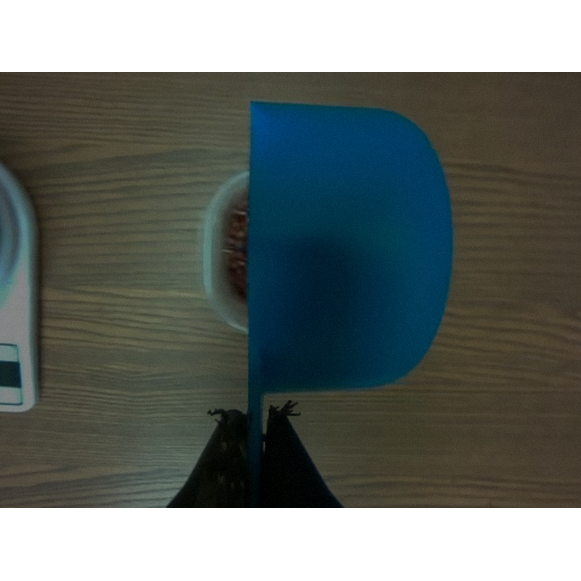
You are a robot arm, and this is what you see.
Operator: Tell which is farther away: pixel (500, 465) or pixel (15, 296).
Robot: Of the pair pixel (500, 465) and pixel (15, 296), the one farther out is pixel (500, 465).
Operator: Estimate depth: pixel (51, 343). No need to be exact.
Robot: The photo places pixel (51, 343) at a depth of 13 in.
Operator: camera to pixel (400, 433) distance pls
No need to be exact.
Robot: Measured from the camera, pixel (400, 433) is 14 in away.
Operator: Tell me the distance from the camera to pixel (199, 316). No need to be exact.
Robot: Along the camera's viewing axis, pixel (199, 316) is 13 in out.
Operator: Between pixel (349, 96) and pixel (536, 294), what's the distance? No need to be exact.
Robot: Pixel (349, 96) and pixel (536, 294) are 9 in apart.
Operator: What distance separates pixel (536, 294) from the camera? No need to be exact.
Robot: The range from the camera to pixel (536, 294) is 14 in.
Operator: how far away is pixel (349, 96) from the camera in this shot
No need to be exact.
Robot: The distance from the camera to pixel (349, 96) is 13 in.
